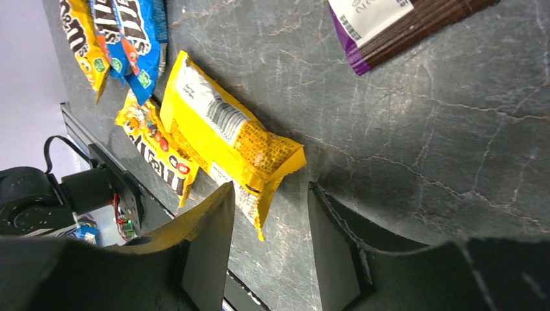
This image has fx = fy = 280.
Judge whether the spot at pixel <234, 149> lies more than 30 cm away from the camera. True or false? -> false
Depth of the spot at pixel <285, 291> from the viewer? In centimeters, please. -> 20.5 cm
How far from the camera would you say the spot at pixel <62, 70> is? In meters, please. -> 0.514 m
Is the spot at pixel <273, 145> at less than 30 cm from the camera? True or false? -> true
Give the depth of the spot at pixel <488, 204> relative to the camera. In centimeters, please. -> 10.0 cm
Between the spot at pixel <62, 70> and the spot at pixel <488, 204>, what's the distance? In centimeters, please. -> 64.9 cm
